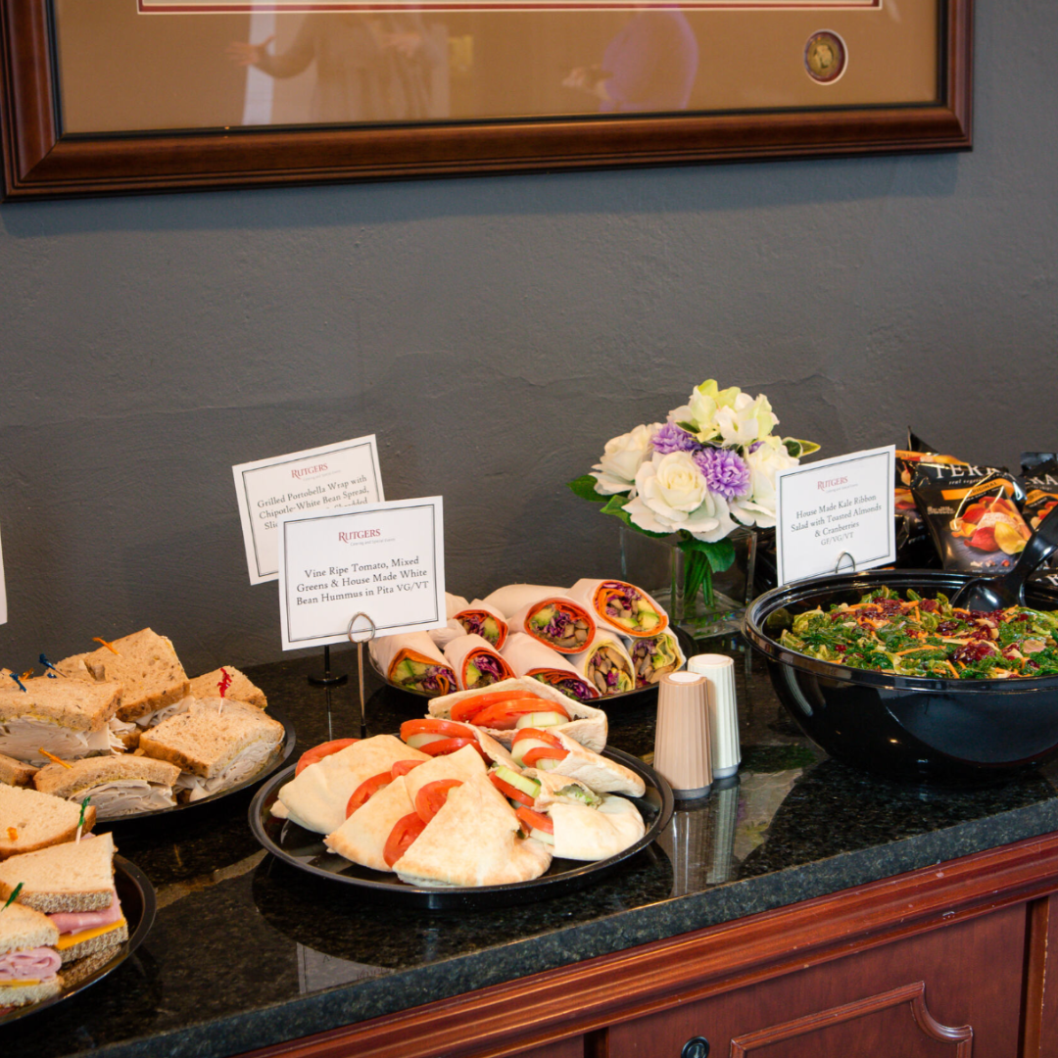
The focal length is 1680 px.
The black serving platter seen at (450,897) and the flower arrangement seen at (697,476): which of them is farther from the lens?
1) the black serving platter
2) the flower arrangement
2
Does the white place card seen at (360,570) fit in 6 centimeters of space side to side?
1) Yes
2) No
2
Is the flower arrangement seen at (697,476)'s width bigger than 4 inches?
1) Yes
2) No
1
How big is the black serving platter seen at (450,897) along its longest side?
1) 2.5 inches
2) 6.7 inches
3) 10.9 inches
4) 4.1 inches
3
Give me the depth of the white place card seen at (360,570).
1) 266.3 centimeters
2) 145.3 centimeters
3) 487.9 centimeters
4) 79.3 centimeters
2
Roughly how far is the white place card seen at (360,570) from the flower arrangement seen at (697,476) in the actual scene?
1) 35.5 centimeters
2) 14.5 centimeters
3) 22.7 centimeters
1
